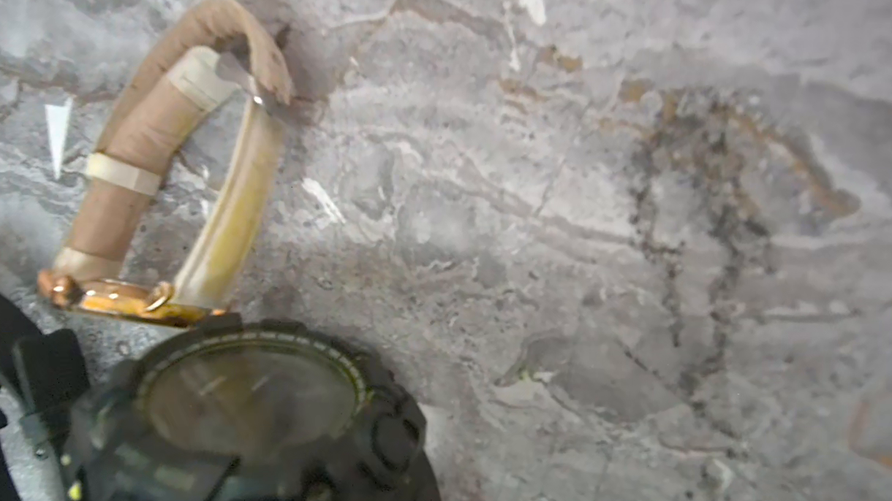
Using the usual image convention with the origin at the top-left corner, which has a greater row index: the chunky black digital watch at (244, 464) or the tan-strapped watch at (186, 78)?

the chunky black digital watch

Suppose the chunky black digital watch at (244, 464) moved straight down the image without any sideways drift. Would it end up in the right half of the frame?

no

